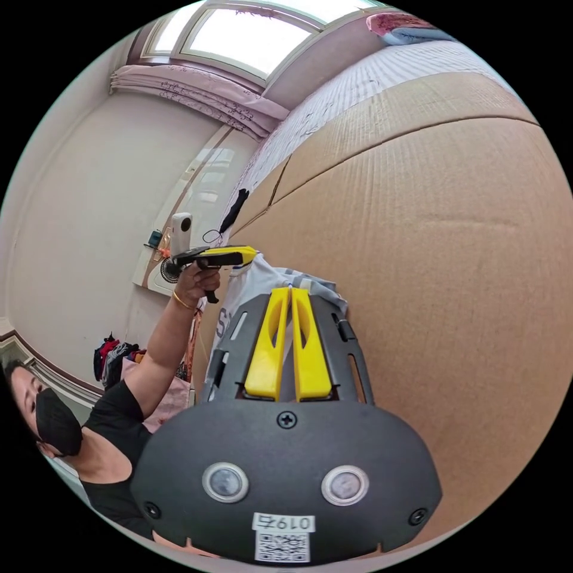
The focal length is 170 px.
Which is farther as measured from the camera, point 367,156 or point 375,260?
point 367,156

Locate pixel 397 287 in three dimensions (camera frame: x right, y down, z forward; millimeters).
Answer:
(135, -4, 177)

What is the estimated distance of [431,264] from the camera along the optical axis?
147 mm

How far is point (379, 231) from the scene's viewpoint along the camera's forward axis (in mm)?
218

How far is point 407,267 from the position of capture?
0.17 metres

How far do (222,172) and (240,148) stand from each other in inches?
28.34

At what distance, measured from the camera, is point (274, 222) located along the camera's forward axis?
565 mm

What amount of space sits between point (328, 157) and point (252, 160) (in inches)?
101.83

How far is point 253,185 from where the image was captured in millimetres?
1443

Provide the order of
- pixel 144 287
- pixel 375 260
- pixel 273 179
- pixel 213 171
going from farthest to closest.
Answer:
pixel 213 171 > pixel 144 287 > pixel 273 179 > pixel 375 260

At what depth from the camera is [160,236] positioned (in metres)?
1.77

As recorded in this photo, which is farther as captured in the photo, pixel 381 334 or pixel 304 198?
pixel 304 198

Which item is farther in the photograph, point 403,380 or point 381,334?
point 381,334

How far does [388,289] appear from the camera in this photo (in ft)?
0.61

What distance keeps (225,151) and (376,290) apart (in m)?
3.32

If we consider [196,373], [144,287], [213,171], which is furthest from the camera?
[213,171]

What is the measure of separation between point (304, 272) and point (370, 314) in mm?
167

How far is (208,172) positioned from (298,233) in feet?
8.82

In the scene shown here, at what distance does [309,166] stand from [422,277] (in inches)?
21.47

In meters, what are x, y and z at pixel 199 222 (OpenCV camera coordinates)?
(-1.193, -0.933, 2.005)

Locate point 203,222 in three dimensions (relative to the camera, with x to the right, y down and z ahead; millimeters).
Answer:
(-1132, -946, 2033)

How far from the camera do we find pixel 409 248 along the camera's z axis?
0.572ft

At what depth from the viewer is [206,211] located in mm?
2053
